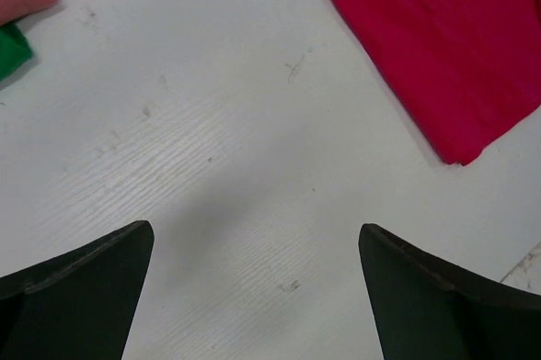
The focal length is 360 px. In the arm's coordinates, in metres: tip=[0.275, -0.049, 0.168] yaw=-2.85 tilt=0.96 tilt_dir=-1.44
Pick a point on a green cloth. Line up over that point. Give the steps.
Green cloth: at (3, 48)
Going straight down, the gripper lands at: (221, 220)
Offset right in the picture ≈ -0.153 m
Offset up in the picture ≈ 0.119 m
Picture right, in the arm's axes = (cos(yaw), sin(yaw)) = (cos(-2.85), sin(-2.85)) = (-0.958, -0.287)
Picture up, in the arm's axes = (-sin(yaw), cos(yaw)) = (0.287, -0.958)
Move = offset right × picture right + offset up × picture up = -0.153 × (-0.958, -0.287) + 0.119 × (0.287, -0.958) = (0.181, -0.070) m
Goal = tip + move = (0.275, -0.049) + (0.181, -0.070) = (0.456, -0.119) m
Distance to move = √(0.181² + (-0.070)²) = 0.194 m
Lined up before the move (within 0.02 m)? 0.194 ≥ 0.02, so no
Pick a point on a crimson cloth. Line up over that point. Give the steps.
Crimson cloth: at (466, 39)
Going straight down, the gripper lands at: (221, 220)
Offset right in the picture ≈ 0.232 m
Offset up in the picture ≈ 0.174 m
Picture right, in the arm's axes = (cos(yaw), sin(yaw)) = (cos(-2.85), sin(-2.85)) = (-0.958, -0.287)
Picture up, in the arm's axes = (-sin(yaw), cos(yaw)) = (0.287, -0.958)
Move = offset right × picture right + offset up × picture up = 0.232 × (-0.958, -0.287) + 0.174 × (0.287, -0.958) = (-0.172, -0.233) m
Goal = tip + move = (0.275, -0.049) + (-0.172, -0.233) = (0.103, -0.282) m
Distance to move = √((-0.172)² + (-0.233)²) = 0.290 m
Lined up before the move (within 0.02 m)? 0.290 ≥ 0.02, so no
